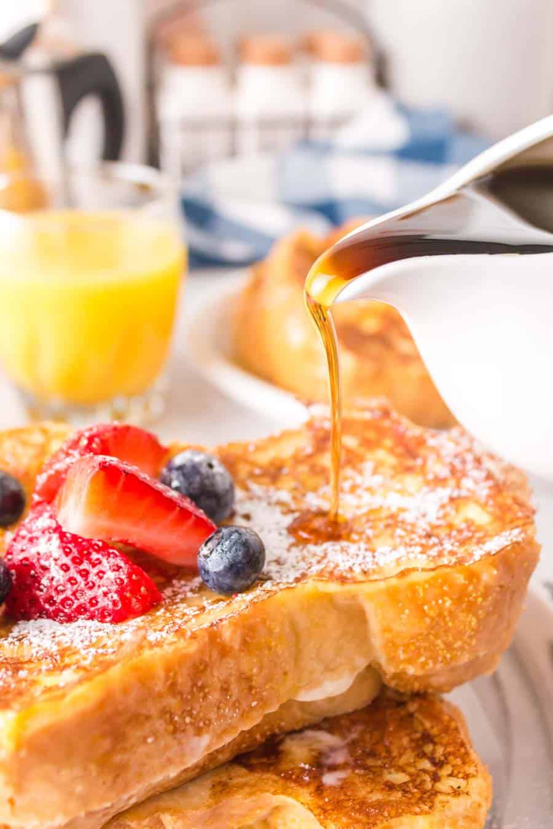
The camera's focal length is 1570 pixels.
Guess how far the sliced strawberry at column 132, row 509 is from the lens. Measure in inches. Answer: That's 13.9in.
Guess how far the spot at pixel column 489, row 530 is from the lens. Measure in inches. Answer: That's 15.2in.
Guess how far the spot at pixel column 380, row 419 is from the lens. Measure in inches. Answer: That's 17.4in.
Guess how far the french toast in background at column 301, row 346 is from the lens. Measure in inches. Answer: That's 22.1in.
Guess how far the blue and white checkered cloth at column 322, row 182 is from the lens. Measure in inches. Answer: That's 31.9in.
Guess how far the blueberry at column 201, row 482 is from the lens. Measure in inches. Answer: That's 14.9in.
